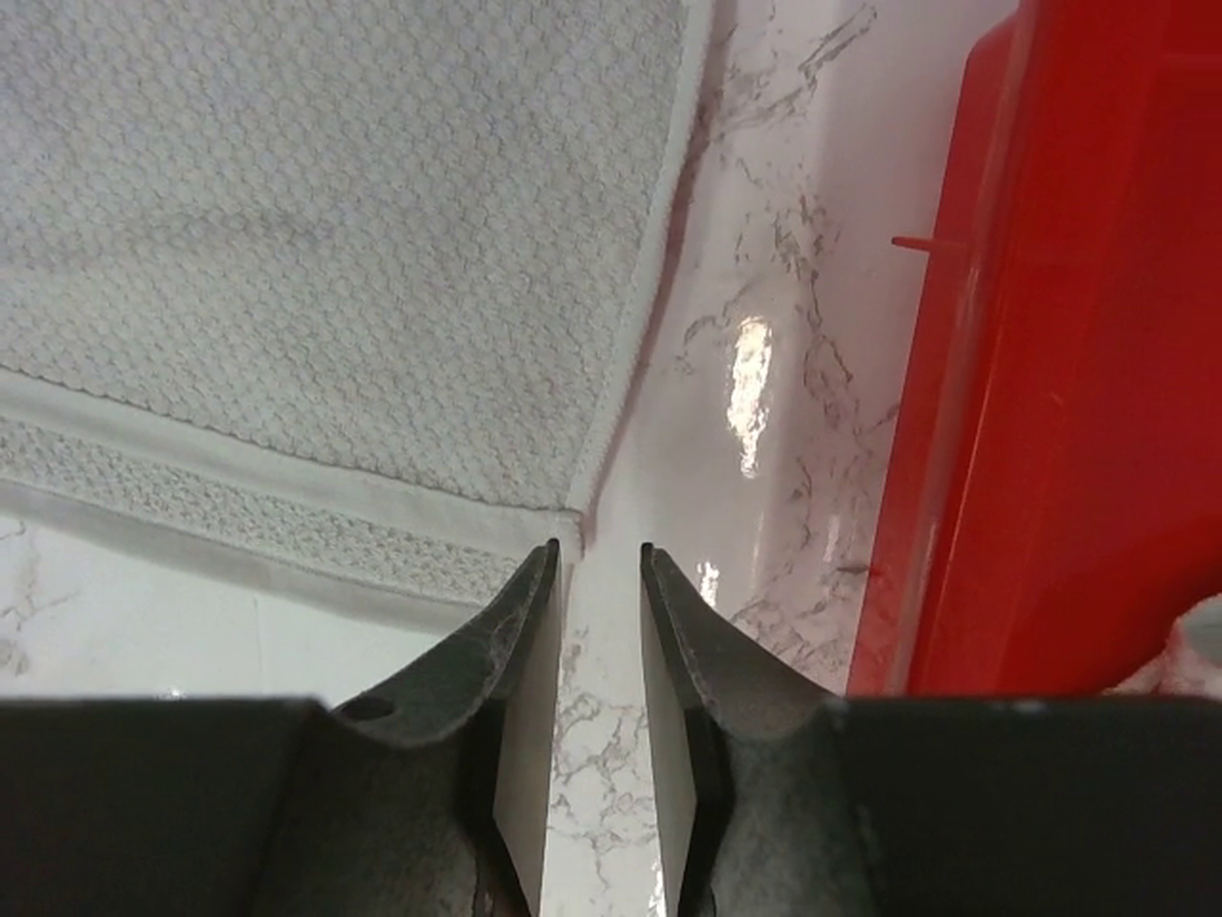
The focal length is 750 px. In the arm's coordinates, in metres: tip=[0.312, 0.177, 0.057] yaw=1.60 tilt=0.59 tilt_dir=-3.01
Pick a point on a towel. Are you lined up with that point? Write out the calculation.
Towel: at (333, 247)
Where the gripper would land: (611, 491)
Error right in the image ~ -0.065 m
Error up in the image ~ 0.061 m
Image right, in the arm's axes = (cos(yaw), sin(yaw)) = (cos(1.60), sin(1.60)) = (-0.029, 1.000)
Image up, in the arm's axes = (-sin(yaw), cos(yaw)) = (-1.000, -0.029)
Move = error right * image right + error up * image up = -0.065 * (-0.029, 1.000) + 0.061 * (-1.000, -0.029) = (-0.059, -0.067) m
New position = tip + move = (0.312, 0.177) + (-0.059, -0.067) = (0.253, 0.110) m
Distance to move = sqrt((-0.059)**2 + (-0.067)**2) = 0.089 m
Lined up (within 0.02 m)? 0.089 >= 0.02, so no
